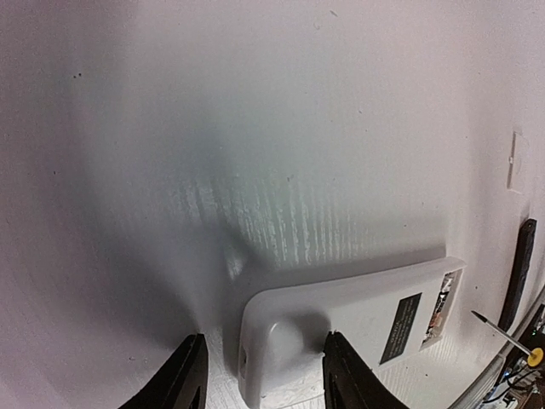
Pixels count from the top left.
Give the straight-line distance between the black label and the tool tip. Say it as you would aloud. seven centimetres
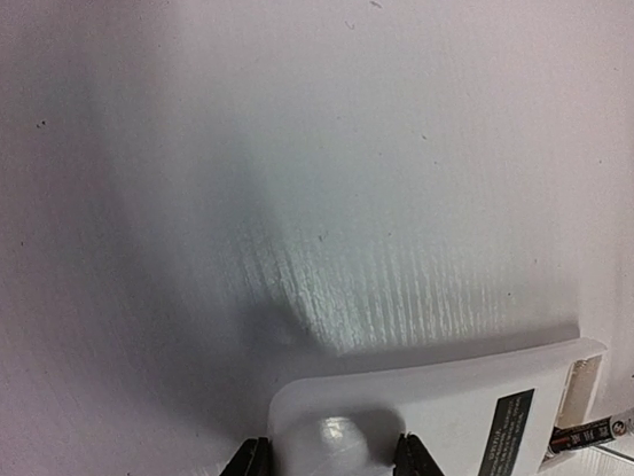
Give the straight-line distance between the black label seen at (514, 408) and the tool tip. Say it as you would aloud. six centimetres
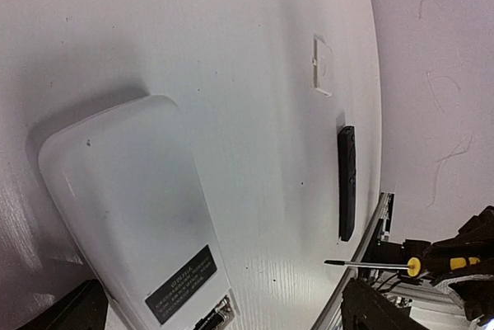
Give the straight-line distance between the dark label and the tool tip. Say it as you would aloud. two centimetres
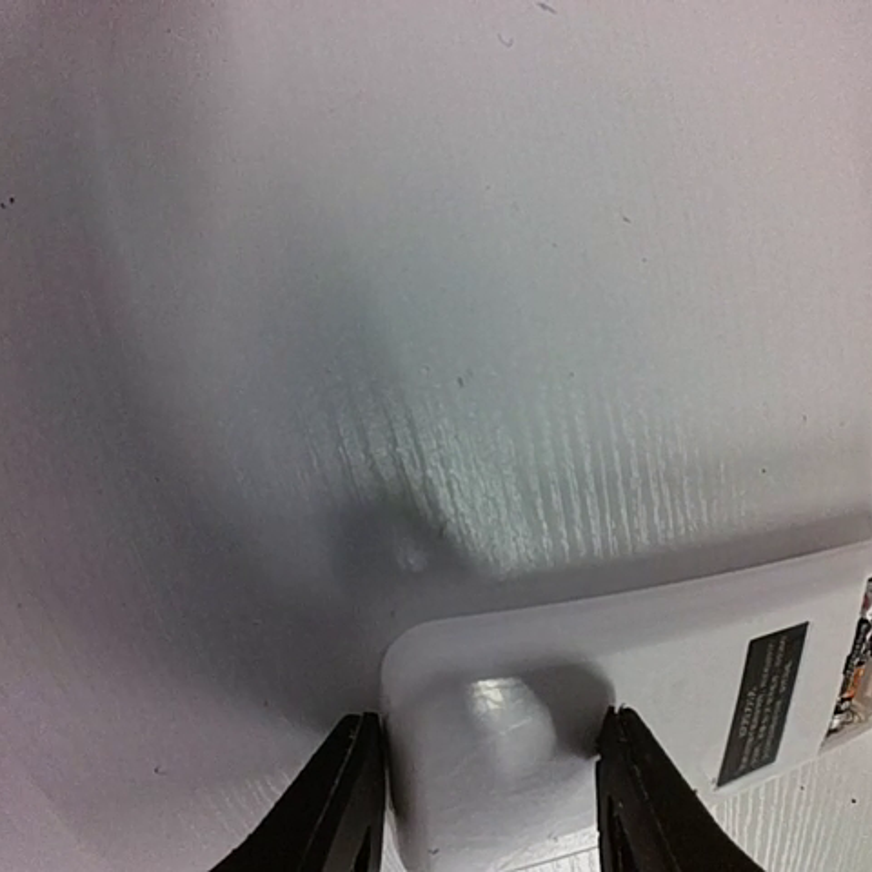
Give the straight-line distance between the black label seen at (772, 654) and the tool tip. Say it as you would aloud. six centimetres
